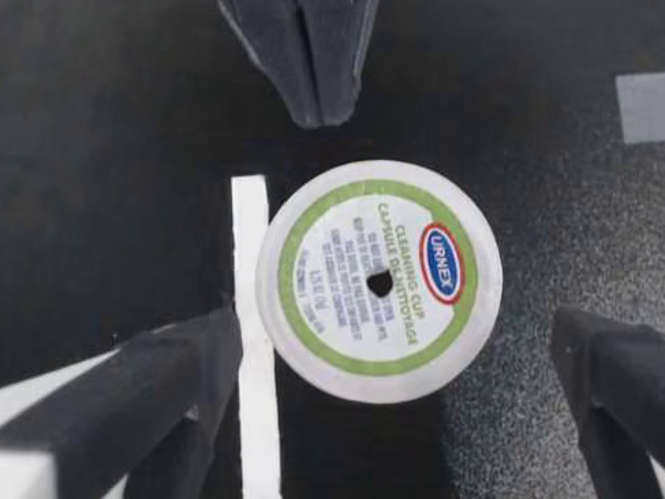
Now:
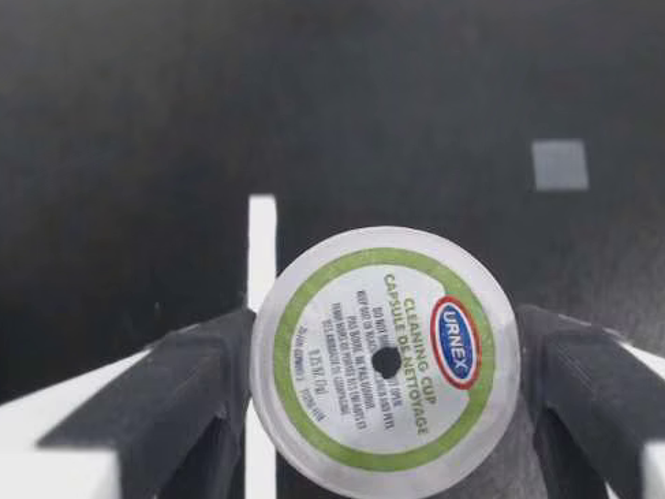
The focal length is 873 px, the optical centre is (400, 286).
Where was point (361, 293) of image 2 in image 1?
moved
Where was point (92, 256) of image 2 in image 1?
[22, 274]
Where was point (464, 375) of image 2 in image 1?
moved
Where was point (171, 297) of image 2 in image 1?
[132, 326]
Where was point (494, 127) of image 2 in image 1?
[564, 60]
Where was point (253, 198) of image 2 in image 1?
[235, 183]
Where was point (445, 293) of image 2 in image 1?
moved
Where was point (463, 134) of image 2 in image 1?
[520, 73]
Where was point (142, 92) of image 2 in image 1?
[74, 35]
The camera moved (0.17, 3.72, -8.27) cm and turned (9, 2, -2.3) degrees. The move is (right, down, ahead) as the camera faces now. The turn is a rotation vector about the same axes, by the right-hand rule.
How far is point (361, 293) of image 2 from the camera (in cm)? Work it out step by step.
Same point in image 1: it moved, so can't triangulate
Depth by eye ~ 12.8 cm
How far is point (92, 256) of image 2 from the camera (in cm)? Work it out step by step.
Same point in image 1: (22, 274)
Lens distortion: small
Corrected for the turn = (22, 274) rotated by (-9, -2, 2.3) degrees = (-20, 397)
Disparity in y = 397 - 256 = 141 px
Pixels from centre = 397 - 286 = 111 px
Depth = (focal length * move down - pixels from centre * move ahead) / disparity = (873 * 3.72 - 111 * (-8.27)) / 141 = (3247.56 - (-917.97)) / 141 = 4165.53 / 141 = 29.5 cm
